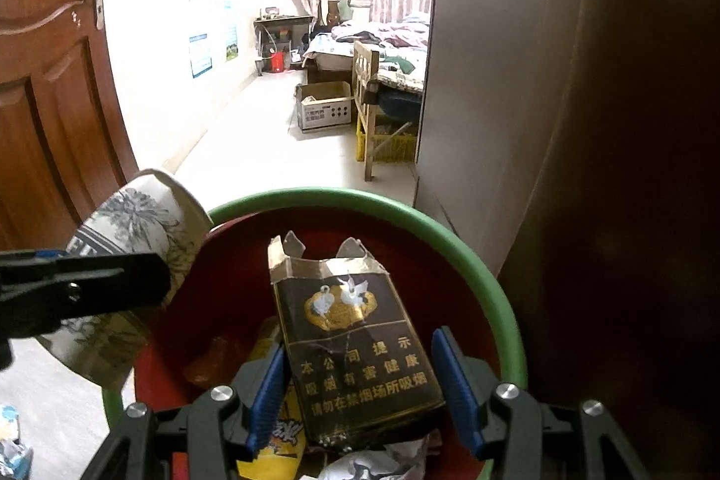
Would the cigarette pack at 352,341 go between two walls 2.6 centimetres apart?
No.
